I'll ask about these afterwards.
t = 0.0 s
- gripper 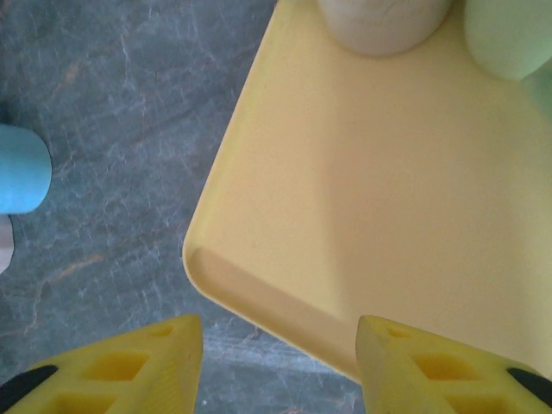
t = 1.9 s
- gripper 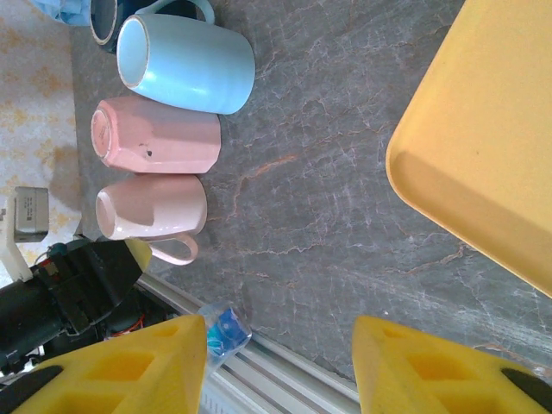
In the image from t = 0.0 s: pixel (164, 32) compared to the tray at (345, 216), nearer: tray at (345, 216)
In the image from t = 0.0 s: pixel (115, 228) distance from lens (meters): 0.29
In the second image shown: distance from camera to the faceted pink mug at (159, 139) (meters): 0.32
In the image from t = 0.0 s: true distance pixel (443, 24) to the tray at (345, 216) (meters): 0.14
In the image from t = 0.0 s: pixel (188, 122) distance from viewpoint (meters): 0.27
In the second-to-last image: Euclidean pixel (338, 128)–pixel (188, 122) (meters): 0.12
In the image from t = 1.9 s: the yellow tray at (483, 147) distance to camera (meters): 0.20
